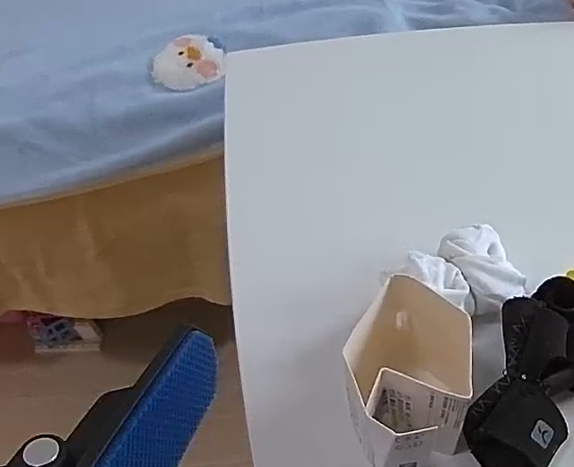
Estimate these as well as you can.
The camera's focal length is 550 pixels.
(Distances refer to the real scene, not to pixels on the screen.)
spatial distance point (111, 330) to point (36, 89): 17.2 inches
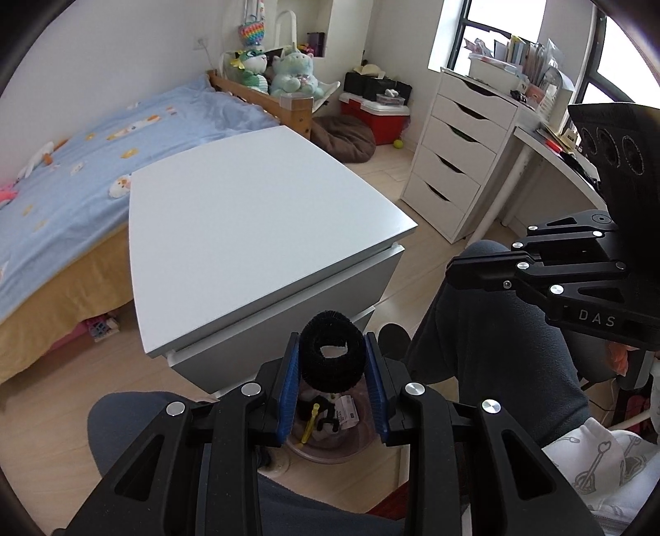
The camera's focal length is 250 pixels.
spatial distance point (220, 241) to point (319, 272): 4.6 inches
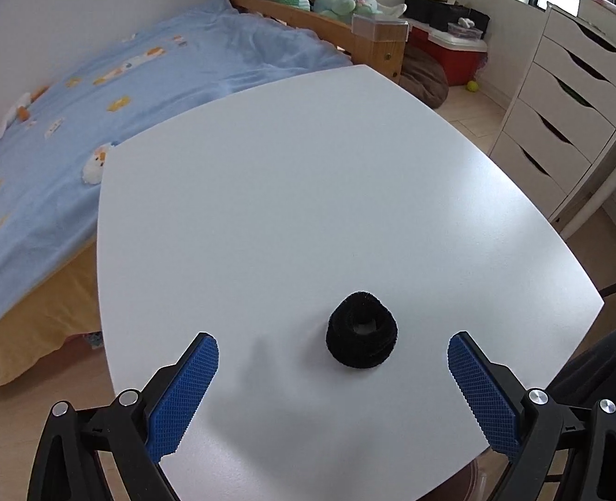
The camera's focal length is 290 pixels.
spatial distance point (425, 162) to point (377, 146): 1.7 inches
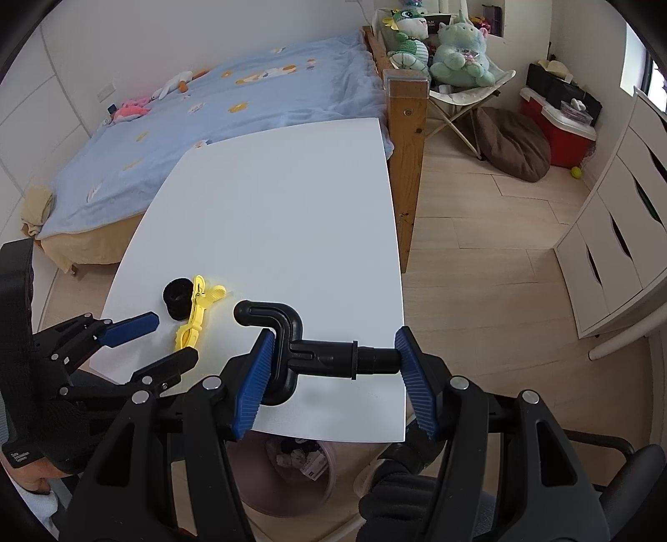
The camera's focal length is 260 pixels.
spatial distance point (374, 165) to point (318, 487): 23.8 inches
